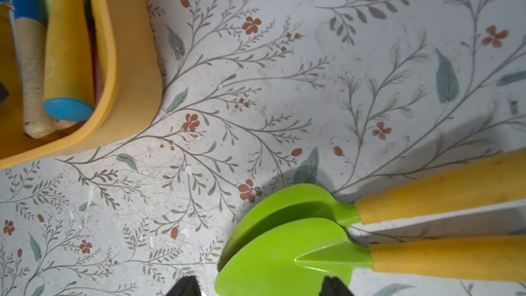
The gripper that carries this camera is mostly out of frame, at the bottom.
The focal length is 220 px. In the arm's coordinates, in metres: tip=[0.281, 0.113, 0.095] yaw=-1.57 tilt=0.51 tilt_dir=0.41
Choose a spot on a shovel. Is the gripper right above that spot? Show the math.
Shovel: pixel (487, 177)
Going straight down, the gripper lands at: (282, 237)
Error right in the image: about 0.117 m
Error up in the image: about 0.045 m
Image right, in the arm's axes = (cos(yaw), sin(yaw)) = (cos(-1.57), sin(-1.57)) = (0.001, -1.000)
Image up, in the arm's axes = (-sin(yaw), cos(yaw)) = (1.000, 0.001)
Move = error right * image right + error up * image up = 0.117 * (0.001, -1.000) + 0.045 * (1.000, 0.001) = (0.045, -0.117) m
Goal = tip + move = (0.281, 0.113) + (0.045, -0.117) = (0.326, -0.004) m
Distance to move = sqrt(0.045^2 + (-0.117)^2) = 0.125 m
Lined up (within 0.02 m)? 0.125 >= 0.02, so no
